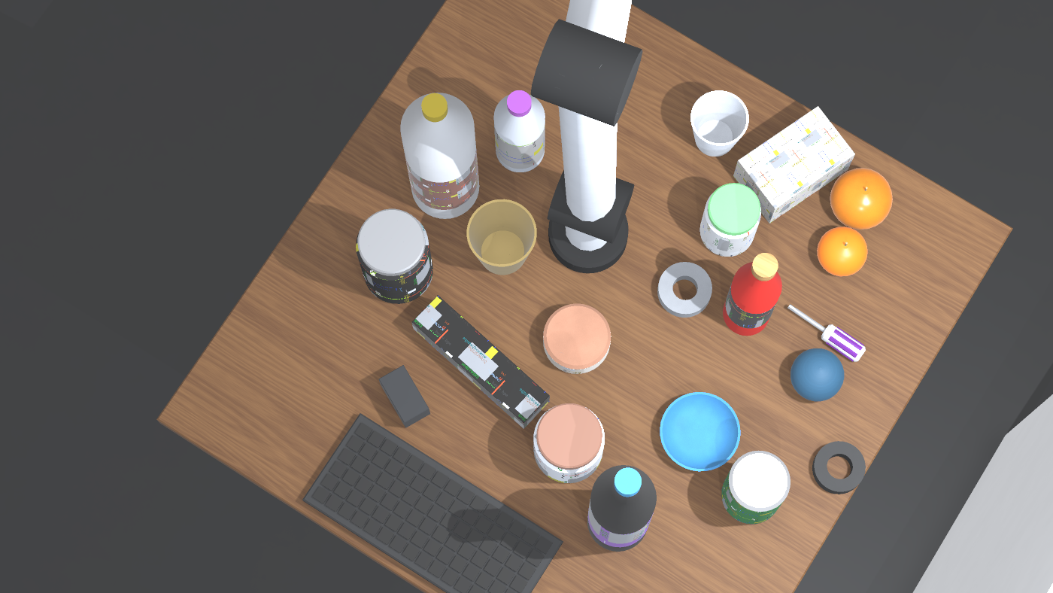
what is distance of the bowl at x=699, y=431 to the camera
Report lengths in meters. No need to be exact.

Around 2.7m.

How far is the surface at x=359, y=558 from me, looking through this camera, in meters? No need to be exact.

Close to 3.5m.

The surface at x=820, y=258 is how far from the camera, in meters? No need to be exact.

Approximately 2.7m.

Find the depth of the cup at x=718, y=122. Report lengths in meters. No need to be exact.

That's 2.8m.

